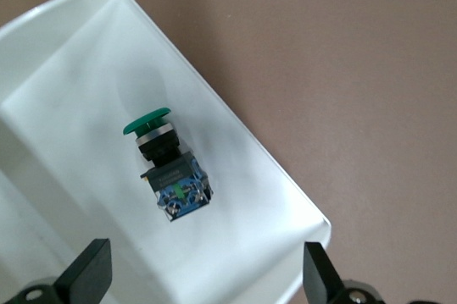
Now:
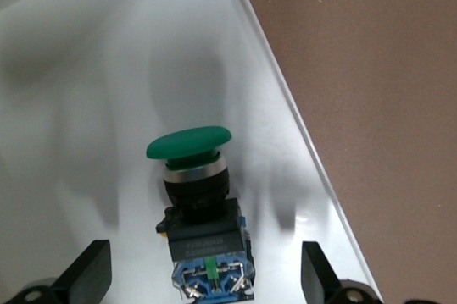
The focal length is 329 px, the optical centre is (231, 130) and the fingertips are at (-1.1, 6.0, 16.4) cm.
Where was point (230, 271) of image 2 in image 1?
[190, 190]
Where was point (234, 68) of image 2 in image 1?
[166, 73]
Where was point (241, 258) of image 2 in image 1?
[193, 179]
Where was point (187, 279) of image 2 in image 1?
[167, 202]
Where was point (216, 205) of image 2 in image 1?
[170, 151]
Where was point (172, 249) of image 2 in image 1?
[152, 185]
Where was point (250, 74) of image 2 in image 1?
[176, 73]
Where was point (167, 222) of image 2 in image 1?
[148, 171]
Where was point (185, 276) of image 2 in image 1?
[164, 200]
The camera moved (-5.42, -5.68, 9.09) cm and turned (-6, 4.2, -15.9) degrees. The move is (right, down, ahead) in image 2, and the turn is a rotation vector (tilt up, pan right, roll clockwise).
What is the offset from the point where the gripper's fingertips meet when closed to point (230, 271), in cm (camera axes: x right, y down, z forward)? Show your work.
Match in image 1: (190, 190)
Lens distortion: small
With the camera's turn undone = (190, 190) rotated by (6, -4.2, 15.9) degrees = (156, 139)
Disparity in y = 139 - 271 = -132 px
Pixels from centre = 139 - 130 = 9 px
Depth = (focal length * move down - pixels from centre * move ahead) / disparity = (329 * (-5.68) - 9 * 9.09) / (-132) = (-1868.72 - 81.81) / (-132) = -1950.53 / (-132) = 14.8 cm
Right of the camera = (x - centre x) * depth / focal length = (230 - 231) * 14.8 / 329 = 0.0 cm
Down from the camera = (y - centre y) * depth / focal length = (271 - 130) * 14.8 / 329 = 6.3 cm
From the fingertips = (right, down, depth) - fingertips = (0.0, 6.3, 14.8) - (-1.1, 6.0, 16.4) = (1.1, 0.3, -1.6) cm
Between the fingers? yes
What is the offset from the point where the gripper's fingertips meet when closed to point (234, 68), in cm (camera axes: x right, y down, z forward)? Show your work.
Match in image 1: (166, 73)
Lens distortion: small
With the camera's turn undone = (166, 73) rotated by (6, -4.2, 15.9) degrees = (163, 16)
Disparity in x = 163 - 234 = -71 px
Pixels from centre = 163 - 231 = -68 px
Depth = (focal length * move right - pixels from centre * move ahead) / disparity = (329 * (-5.42) - (-68) * 9.09) / (-71) = (-1783.18 - (-618.12)) / (-71) = -1165.06 / (-71) = 16.4 cm
Right of the camera = (x - centre x) * depth / focal length = (234 - 231) * 16.4 / 329 = 0.1 cm
Down from the camera = (y - centre y) * depth / focal length = (68 - 130) * 16.4 / 329 = -3.1 cm
From the fingertips = (right, down, depth) - fingertips = (0.1, -3.1, 16.4) - (-1.1, 6.0, 16.4) = (1.2, -9.1, 0.0) cm
Between the fingers? no
